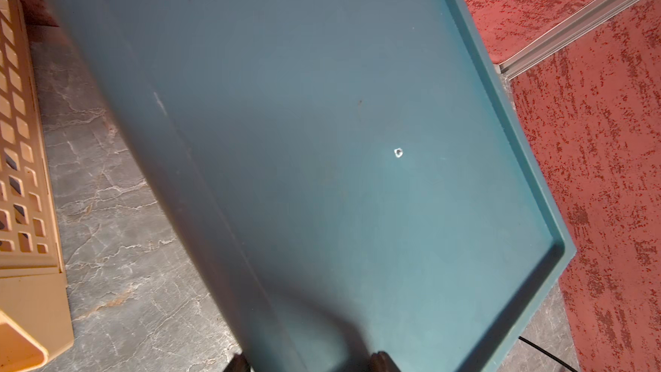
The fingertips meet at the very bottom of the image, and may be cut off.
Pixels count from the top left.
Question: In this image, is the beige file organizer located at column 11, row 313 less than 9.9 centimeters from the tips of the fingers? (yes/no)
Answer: No

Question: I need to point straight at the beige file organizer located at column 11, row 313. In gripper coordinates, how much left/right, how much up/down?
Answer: Left: 19.5 centimeters, down: 3.6 centimeters

